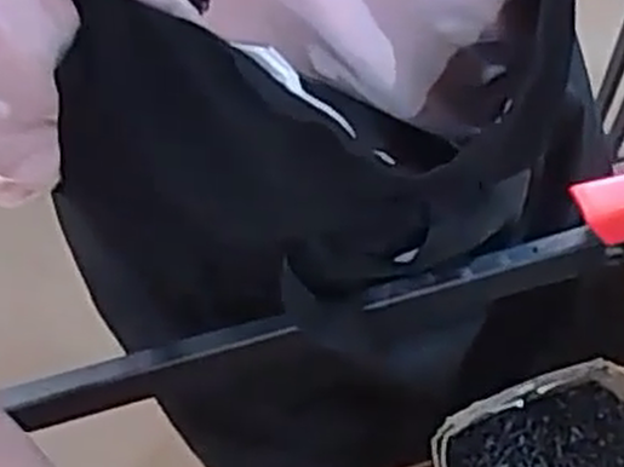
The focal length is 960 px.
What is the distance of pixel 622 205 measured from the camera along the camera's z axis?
20.42 inches

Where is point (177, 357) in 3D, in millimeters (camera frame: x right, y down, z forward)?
(-75, 70, 550)

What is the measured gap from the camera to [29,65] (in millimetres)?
316

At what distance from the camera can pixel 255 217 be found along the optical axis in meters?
0.459

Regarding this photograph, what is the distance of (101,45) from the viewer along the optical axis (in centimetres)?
31.9

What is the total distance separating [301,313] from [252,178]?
0.402 feet

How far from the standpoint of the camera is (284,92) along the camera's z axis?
13.11 inches

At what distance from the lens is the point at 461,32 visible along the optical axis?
368 millimetres

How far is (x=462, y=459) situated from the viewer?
2.267 ft

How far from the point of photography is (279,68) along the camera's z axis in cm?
33.6

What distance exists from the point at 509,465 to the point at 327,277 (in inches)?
10.75

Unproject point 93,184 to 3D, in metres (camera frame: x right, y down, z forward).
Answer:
(-0.093, -0.021, 0.427)

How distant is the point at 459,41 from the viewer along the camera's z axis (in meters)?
0.378

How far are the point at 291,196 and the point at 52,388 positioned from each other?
17.4cm

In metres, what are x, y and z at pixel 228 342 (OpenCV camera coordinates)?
(-0.045, 0.060, 0.533)
